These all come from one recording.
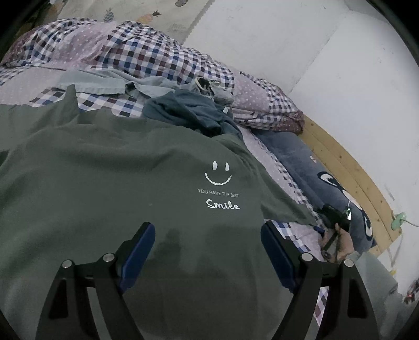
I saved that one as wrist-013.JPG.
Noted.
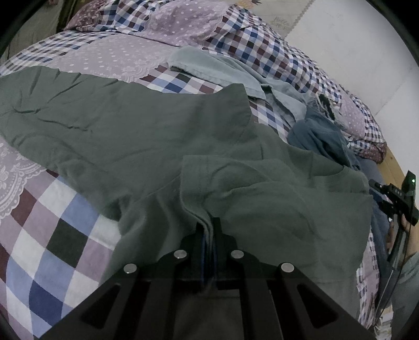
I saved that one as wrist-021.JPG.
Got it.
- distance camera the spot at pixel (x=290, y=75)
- 17.5 in
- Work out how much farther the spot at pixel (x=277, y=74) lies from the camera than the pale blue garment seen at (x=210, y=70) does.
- 7.0 in
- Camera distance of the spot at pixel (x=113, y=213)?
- 4.0 in
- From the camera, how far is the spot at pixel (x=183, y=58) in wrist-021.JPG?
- 10.2 in
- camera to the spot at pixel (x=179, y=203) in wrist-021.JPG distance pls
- 4.8 in
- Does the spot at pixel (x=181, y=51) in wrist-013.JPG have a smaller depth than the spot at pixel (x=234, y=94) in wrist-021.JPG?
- No
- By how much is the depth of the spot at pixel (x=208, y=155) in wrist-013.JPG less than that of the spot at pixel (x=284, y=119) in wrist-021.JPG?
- 3.4 in
